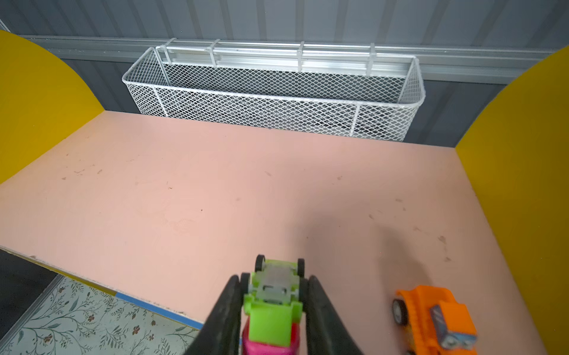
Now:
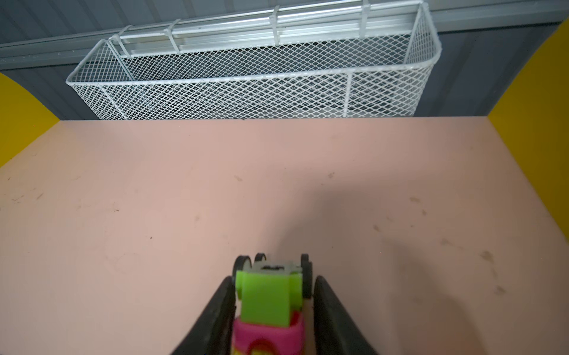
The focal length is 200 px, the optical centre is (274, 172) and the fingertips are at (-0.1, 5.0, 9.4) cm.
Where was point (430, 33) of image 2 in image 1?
[418, 82]
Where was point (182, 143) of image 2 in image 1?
[219, 142]
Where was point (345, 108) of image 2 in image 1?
[352, 129]
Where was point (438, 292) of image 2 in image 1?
[409, 258]
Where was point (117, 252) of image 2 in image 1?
[175, 218]
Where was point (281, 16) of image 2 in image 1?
[306, 51]
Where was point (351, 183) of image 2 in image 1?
[354, 185]
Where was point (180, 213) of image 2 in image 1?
[222, 195]
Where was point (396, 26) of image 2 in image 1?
[395, 71]
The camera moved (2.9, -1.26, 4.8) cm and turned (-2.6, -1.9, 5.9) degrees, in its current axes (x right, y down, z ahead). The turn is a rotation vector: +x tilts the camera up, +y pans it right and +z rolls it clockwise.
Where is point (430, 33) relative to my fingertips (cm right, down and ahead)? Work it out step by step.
Same point in image 1: (418, 82)
Lens distortion: small, but non-square pixels can throw off triangulation
Estimated depth: about 16.5 cm
Right of the camera: about 13.0 cm
Down from the camera: about -10.8 cm
Offset = (right, down, depth) - fingertips = (13.0, -10.8, 16.5) - (-0.1, 5.0, 9.4) = (13.1, -15.8, 7.1) cm
Between the fingers? no
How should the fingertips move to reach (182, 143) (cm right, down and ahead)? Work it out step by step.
Same point in image 1: (219, 142)
Lens distortion: small
Without the rotation = (219, 142) rotated by (2.6, 1.9, -5.9) degrees = (222, 138)
Parallax in x = 222 - 182 = 40 px
Pixels from centre = 222 - 274 = -52 px
Depth = (focal length * move right - pixels from centre * move ahead) / parallax = (200 * 2.9 - (-52) * 4.8) / 40 = (580 - (-249.6)) / 40 = 829.6 / 40 = 20.7 cm
Right of the camera: about -9.6 cm
Down from the camera: about -2.8 cm
Offset = (right, down, depth) - fingertips = (-9.6, -2.8, 20.7) - (-0.1, 5.0, 9.4) = (-9.5, -7.8, 11.3) cm
Between the fingers? no
